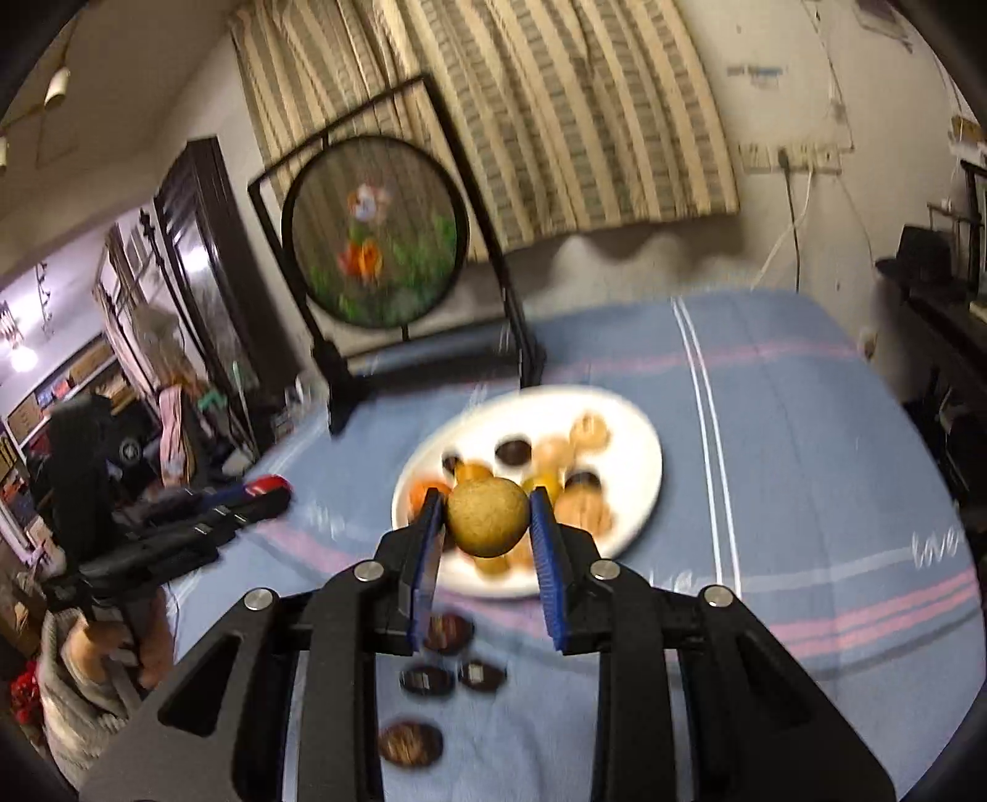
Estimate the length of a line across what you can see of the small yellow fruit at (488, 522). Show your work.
Actual size ≈ 2.6 cm
Edges: (486, 478), (491, 559)
Size in the image = √((491 − 486)² + (559 − 478)²) = 81 px
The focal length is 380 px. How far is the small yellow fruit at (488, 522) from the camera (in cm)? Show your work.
Depth = focal length × actual size ÷ size in the image = 380 × 2.6 ÷ 81 = 12.2 cm
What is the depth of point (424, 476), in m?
0.401
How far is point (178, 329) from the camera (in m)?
1.613
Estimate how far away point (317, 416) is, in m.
0.682
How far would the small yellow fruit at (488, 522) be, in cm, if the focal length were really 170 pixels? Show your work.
Depth = focal length × actual size ÷ size in the image = 170 × 2.6 ÷ 81 = 5.5 cm
